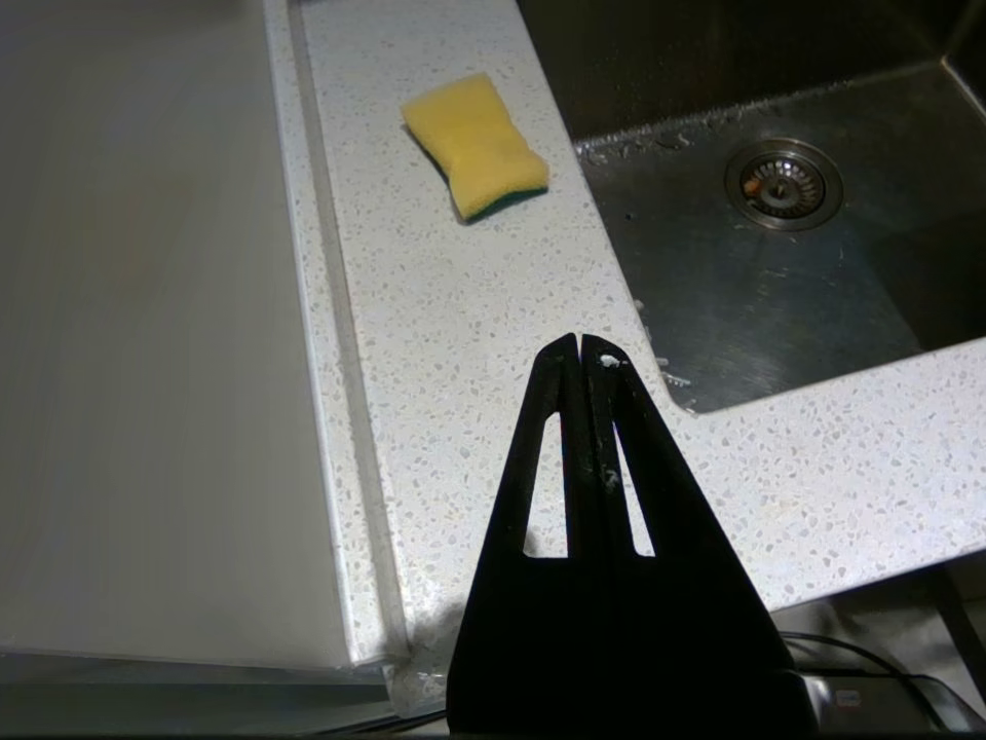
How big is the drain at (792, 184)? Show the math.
Physical span ≈ 11.7 cm
Edge pixels: (725, 184), (841, 184)
Span in pixels = 841 - 725 = 116 px
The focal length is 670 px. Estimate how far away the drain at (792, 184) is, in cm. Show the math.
Depth = focal length × physical span / span in pixels = 670 × 11.7 / 116 = 67.6 cm
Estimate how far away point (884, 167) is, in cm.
68.0
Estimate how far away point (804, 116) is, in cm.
71.7
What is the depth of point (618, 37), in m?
0.615
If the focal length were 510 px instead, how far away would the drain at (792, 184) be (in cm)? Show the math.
Depth = focal length × physical span / span in pixels = 510 × 11.7 / 116 = 51.4 cm
